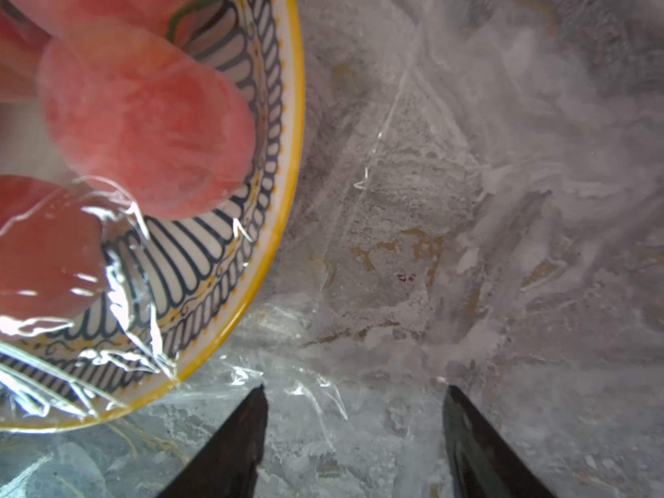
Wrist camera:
Operator: In the gripper's camera frame: up or down to point at the plastic wrap @ (x=128, y=132)? Tell me briefly.
Robot: I'd say up.
Operator: Relative to my fingertips, how far to the side is the plastic wrap @ (x=128, y=132) (inches)? No need to be exact. Tell me briefly.
Robot: Maybe 2 inches left.
